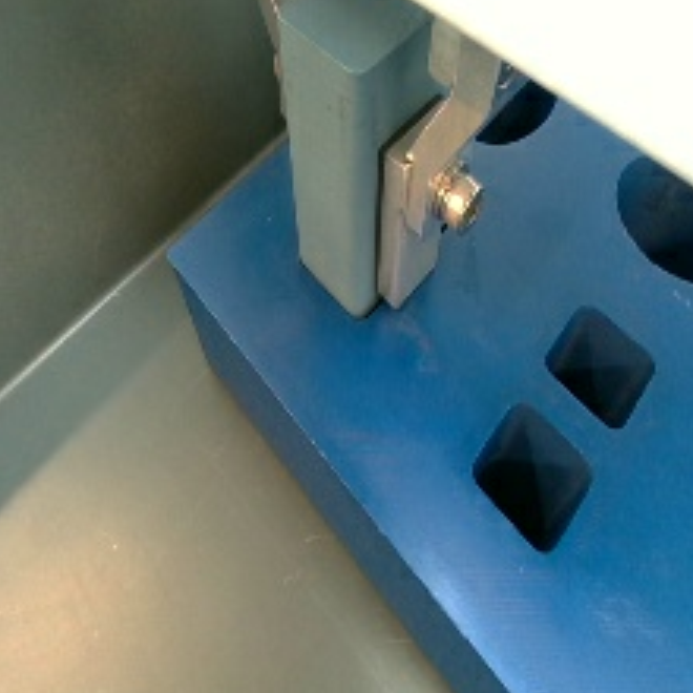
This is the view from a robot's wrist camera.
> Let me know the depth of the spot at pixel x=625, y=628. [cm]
10.9 cm
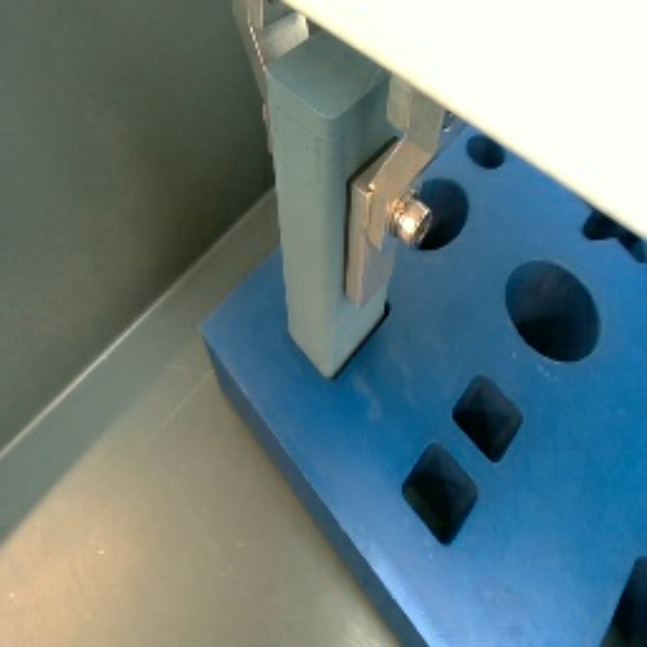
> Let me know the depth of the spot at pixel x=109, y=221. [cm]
21.4 cm
